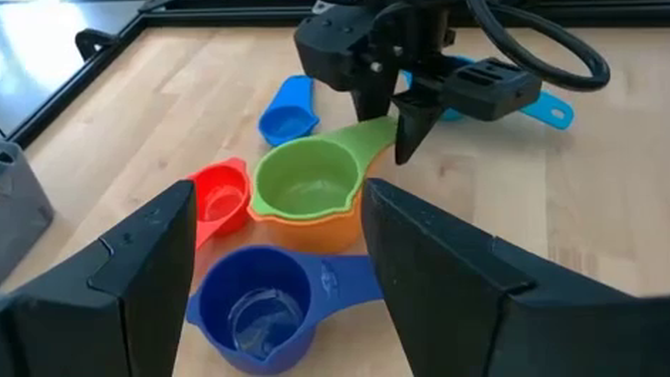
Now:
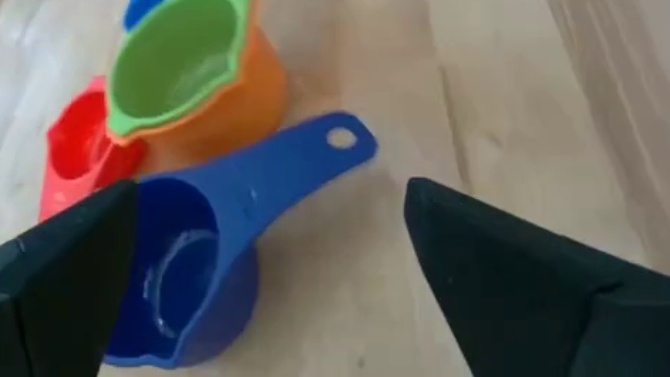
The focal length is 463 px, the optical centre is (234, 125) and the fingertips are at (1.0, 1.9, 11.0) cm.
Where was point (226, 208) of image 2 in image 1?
[319, 288]
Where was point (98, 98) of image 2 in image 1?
[230, 174]
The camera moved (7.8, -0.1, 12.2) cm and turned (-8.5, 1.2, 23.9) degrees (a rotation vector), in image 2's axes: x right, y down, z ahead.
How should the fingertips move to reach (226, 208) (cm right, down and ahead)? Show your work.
Same point in image 1: (319, 288)
Lens distortion: small
With the camera's turn undone = (319, 288) rotated by (8.5, -1.2, -23.9) degrees = (349, 172)
Shift in x = 349 − 226 = 123 px
Pixels from centre = 349 − 234 = 115 px
Depth = (focal length × move right − pixels from centre × move ahead) ÷ shift = (463 × 7.8 − 115 × 12.2) ÷ 123 = (3611.4 − 1403) ÷ 123 = 2208.4 ÷ 123 = 18.0 cm
Right of the camera = (x − centre x) × depth ÷ focal length = (226 − 234) × 18.0 ÷ 463 = -0.3 cm
Down from the camera = (y − centre y) × depth ÷ focal length = (208 − 125) × 18.0 ÷ 463 = 3.2 cm
Offset = (right, down, depth) − fingertips = (-0.3, 3.2, 18.0) − (1.0, 1.9, 11.0) = (-1.3, 1.3, 7.0) cm
Between the fingers? no
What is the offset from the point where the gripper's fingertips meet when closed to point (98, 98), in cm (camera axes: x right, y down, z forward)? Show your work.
Same point in image 1: (230, 174)
Lens distortion: small
With the camera's turn undone = (230, 174) rotated by (8.5, -1.2, -23.9) degrees = (227, 107)
Shift in x = 227 − 98 = 129 px
Pixels from centre = 227 − 234 = -7 px
Depth = (focal length × move right − pixels from centre × move ahead) ÷ shift = (463 × 7.8 − (-7) × 12.2) ÷ 129 = (3611.4 − (-85.4)) ÷ 129 = 3696.8 ÷ 129 = 28.7 cm
Right of the camera = (x − centre x) × depth ÷ focal length = (98 − 234) × 28.7 ÷ 463 = -8.4 cm
Down from the camera = (y − centre y) × depth ÷ focal length = (98 − 125) × 28.7 ÷ 463 = -1.7 cm
Offset = (right, down, depth) − fingertips = (-8.4, -1.7, 28.7) − (1.0, 1.9, 11.0) = (-9.4, -3.6, 17.7) cm
Between the fingers? no
